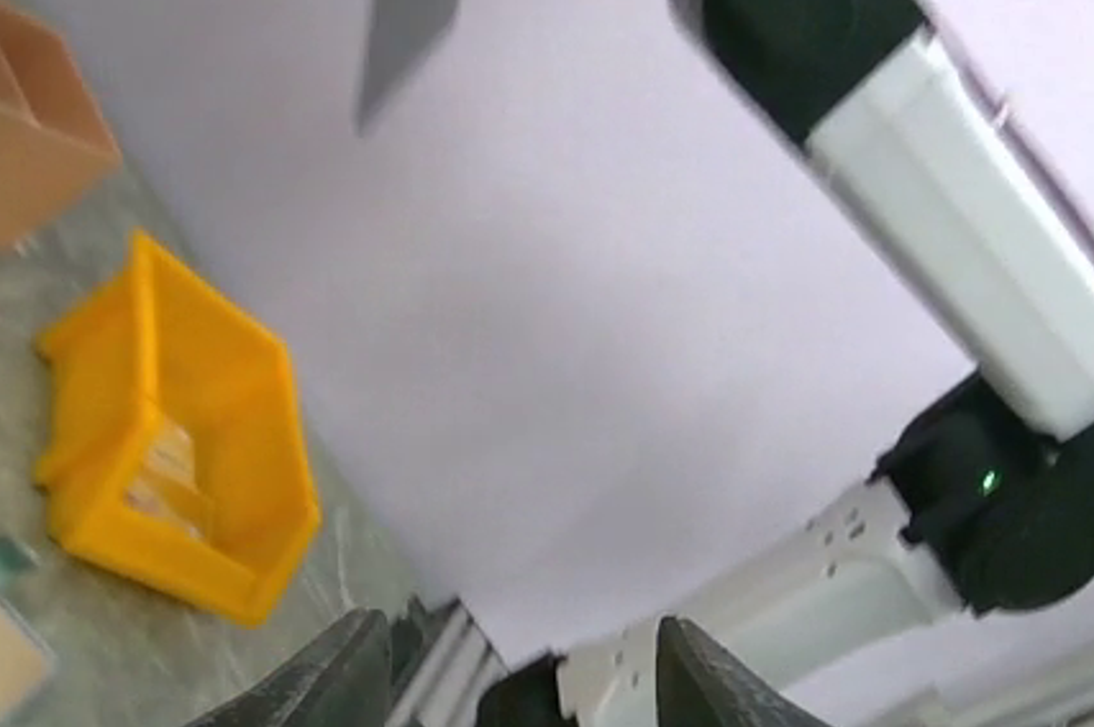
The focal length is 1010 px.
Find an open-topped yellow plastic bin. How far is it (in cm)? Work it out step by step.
Location: (170, 469)
Opposite edges: (39, 340), (306, 548)
Size in the image = sqrt((306 - 39)**2 + (548 - 340)**2) = 338 px
Actual size ~ 17.7 cm
Distance = focal length * actual size / size in the image = 1010 * 17.7 / 338 = 52.9 cm
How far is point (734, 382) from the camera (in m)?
0.761
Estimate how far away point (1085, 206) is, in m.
0.693
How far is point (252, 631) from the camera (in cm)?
57.3
